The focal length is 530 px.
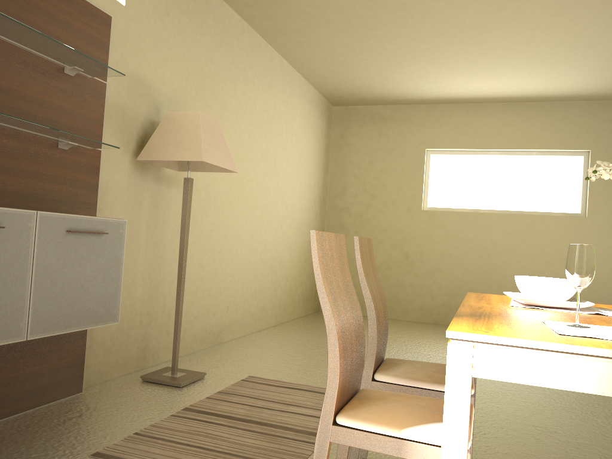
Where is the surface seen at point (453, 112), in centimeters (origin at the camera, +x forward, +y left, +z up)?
(718, -200, 159)

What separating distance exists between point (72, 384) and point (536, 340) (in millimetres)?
2706

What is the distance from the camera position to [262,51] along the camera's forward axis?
5324mm

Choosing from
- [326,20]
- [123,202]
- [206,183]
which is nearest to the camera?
[123,202]

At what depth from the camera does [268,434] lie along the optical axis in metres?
2.67

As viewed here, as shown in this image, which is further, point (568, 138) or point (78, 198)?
point (568, 138)

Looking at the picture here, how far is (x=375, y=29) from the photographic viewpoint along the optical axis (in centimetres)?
492

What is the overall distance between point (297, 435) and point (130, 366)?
149 cm

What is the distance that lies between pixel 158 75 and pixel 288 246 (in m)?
3.04

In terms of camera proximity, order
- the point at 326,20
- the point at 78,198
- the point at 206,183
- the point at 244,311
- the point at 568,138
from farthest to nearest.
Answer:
the point at 568,138 → the point at 244,311 → the point at 326,20 → the point at 206,183 → the point at 78,198

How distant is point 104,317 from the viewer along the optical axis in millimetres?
2776

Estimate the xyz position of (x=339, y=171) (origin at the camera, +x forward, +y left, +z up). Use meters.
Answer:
(7.67, -0.49, 0.84)

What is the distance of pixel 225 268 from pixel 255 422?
2.18m

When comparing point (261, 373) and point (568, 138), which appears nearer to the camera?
point (261, 373)

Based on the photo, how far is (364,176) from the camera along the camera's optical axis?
24.8ft

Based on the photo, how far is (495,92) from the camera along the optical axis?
6559 millimetres

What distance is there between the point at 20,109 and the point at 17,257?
2.72 ft

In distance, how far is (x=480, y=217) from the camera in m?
7.01

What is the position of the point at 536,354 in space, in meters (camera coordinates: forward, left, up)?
(1.21, -0.52, -0.29)

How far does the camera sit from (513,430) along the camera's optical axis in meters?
2.99

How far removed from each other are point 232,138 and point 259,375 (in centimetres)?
215

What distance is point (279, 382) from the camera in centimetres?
367

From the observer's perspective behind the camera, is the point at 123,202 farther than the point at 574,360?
Yes
